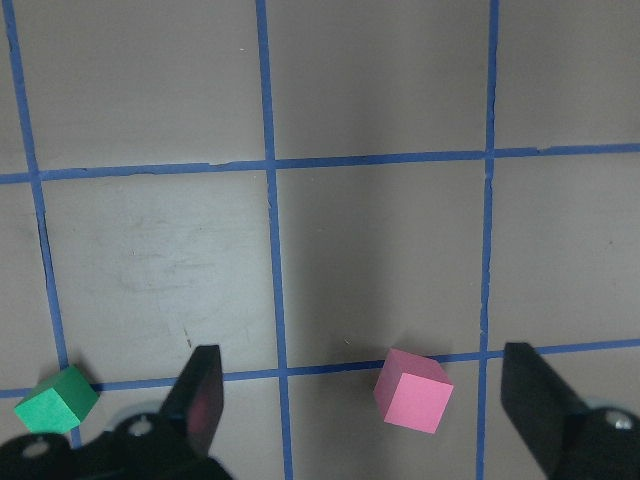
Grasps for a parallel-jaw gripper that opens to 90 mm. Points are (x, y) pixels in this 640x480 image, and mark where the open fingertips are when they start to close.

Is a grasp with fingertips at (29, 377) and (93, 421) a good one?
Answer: Yes

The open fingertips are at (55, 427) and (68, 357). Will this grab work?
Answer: Yes

